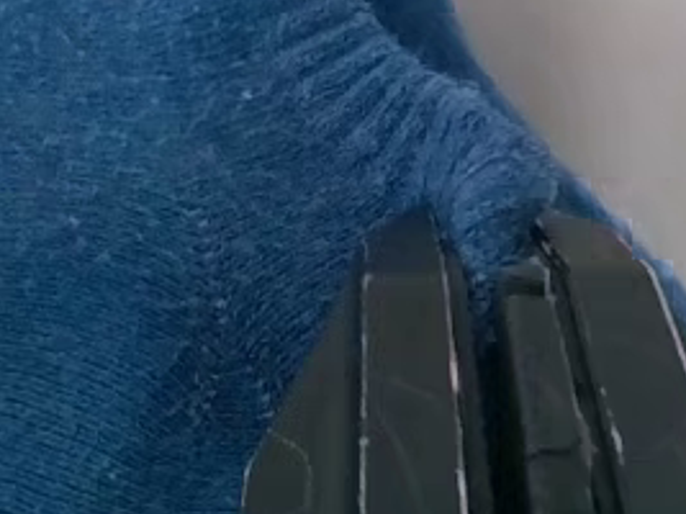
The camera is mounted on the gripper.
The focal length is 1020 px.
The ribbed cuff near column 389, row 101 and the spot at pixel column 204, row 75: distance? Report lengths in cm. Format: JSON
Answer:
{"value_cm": 2.1}
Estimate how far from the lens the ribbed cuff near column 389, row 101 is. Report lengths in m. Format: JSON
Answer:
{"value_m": 0.102}
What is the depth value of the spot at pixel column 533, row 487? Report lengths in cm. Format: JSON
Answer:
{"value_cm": 6.3}
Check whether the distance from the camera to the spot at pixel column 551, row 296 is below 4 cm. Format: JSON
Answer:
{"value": false}
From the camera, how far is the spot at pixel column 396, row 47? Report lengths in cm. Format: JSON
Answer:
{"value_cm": 10.5}
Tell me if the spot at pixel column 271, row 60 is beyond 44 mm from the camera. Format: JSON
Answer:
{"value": true}
